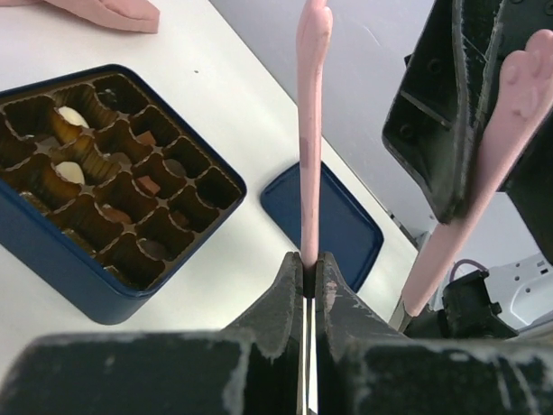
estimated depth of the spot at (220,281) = 404 mm
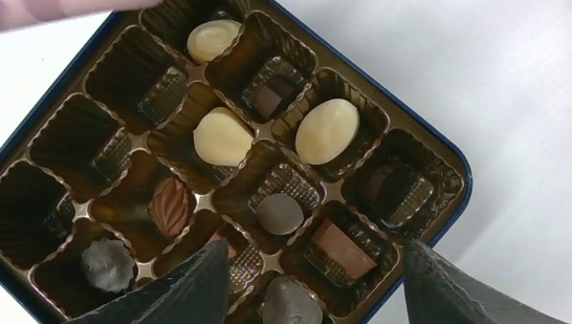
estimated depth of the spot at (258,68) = 259 mm
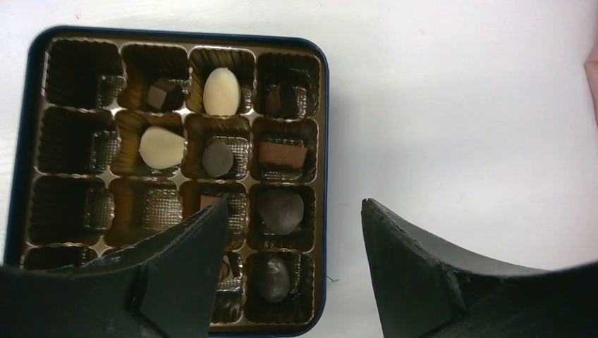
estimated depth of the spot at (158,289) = 73 mm
